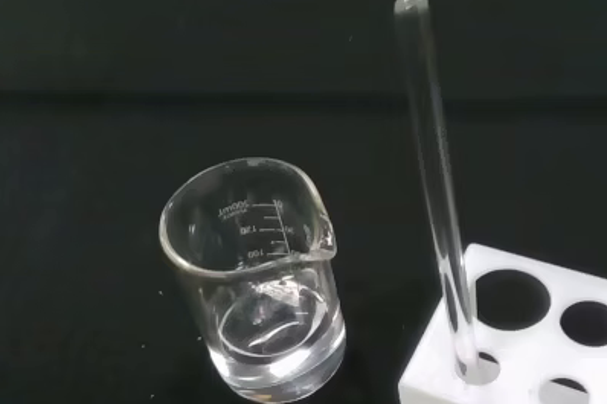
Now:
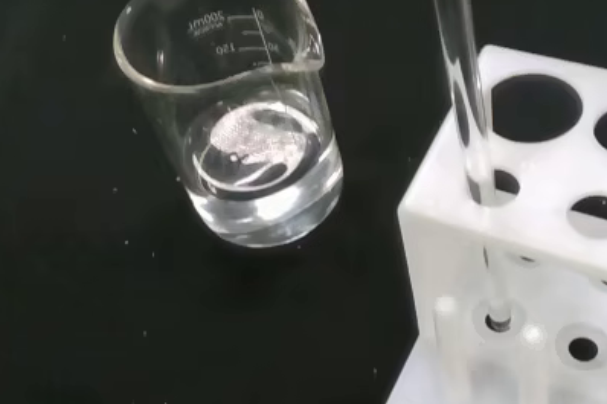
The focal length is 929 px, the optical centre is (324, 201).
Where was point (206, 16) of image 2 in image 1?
[234, 203]
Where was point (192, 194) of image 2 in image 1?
[214, 352]
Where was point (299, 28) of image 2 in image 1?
[315, 221]
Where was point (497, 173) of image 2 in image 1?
[481, 355]
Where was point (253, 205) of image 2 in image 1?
[268, 368]
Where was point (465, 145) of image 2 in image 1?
[455, 331]
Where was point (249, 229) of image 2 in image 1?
[264, 386]
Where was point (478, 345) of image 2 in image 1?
out of view
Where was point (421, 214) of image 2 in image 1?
[418, 389]
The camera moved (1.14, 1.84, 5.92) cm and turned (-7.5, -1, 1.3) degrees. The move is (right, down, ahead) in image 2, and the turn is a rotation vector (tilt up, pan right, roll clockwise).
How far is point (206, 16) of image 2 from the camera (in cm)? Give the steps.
In image 1: (234, 203)
Lens distortion: small
Corrected for the turn = (234, 203) rotated by (7.5, 1, -1.3) degrees = (248, 83)
Disparity in y = 83 - 16 = 67 px
Pixels from centre = 83 - 201 = -118 px
Depth = (focal length · move down - pixels from centre · move ahead) / disparity = (929 · 1.84 - (-118) · 5.92) / 67 = (1709.36 - (-698.56)) / 67 = 2407.92 / 67 = 35.9 cm
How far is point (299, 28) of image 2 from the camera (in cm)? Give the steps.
In image 1: (315, 221)
Lens distortion: small
Corrected for the turn = (315, 221) rotated by (7.5, 1, -1.3) degrees = (330, 99)
Disparity in y = 99 - 28 = 71 px
Pixels from centre = 99 - 201 = -102 px
Depth = (focal length · move down - pixels from centre · move ahead) / disparity = (929 · 1.84 - (-102) · 5.92) / 71 = (1709.36 - (-603.84)) / 71 = 2313.2 / 71 = 32.6 cm
